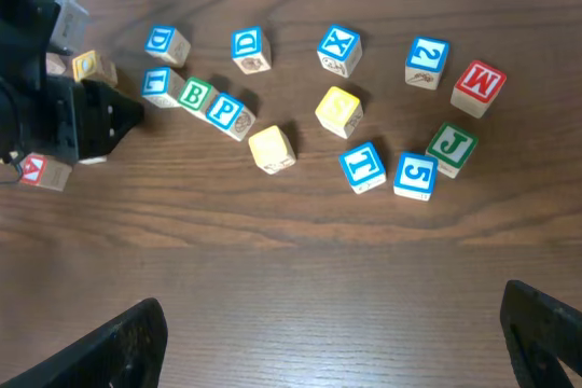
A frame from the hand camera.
The pale-yellow-topped wooden cube lies ahead of the gripper tips, along the gripper axis, by 22.7 cm.
The TCP must translate sideways to align with the pale-yellow-topped wooden cube, by 4.9 cm to the left.
